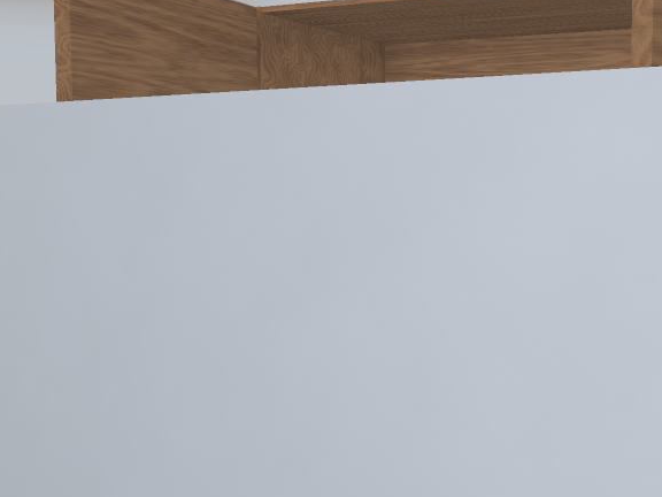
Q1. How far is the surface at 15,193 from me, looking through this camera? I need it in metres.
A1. 0.458

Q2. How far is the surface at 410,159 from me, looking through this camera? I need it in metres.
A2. 0.325

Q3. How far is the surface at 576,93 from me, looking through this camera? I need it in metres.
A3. 0.288

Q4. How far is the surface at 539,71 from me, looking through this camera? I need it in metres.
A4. 1.011

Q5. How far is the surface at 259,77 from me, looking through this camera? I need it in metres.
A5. 0.870

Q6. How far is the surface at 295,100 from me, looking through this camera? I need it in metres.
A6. 0.353

